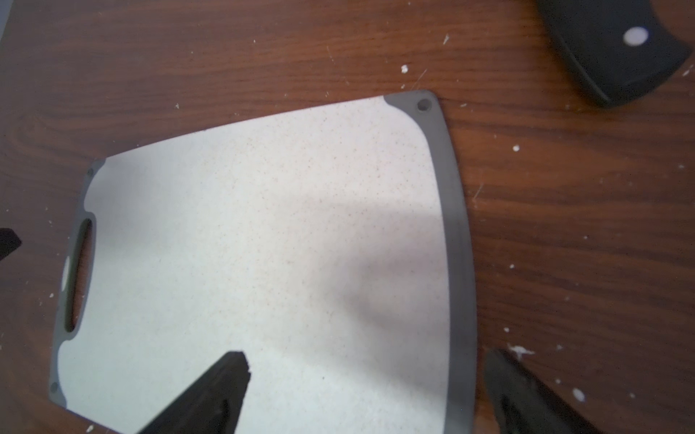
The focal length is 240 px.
### whats the distance gripper tips -> the cutting board @ (281,240)
Use meters.
The cutting board @ (281,240) is 0.092 m away.

### whats the distance gripper tips -> the black handle @ (621,53)
Use meters.
The black handle @ (621,53) is 0.163 m away.

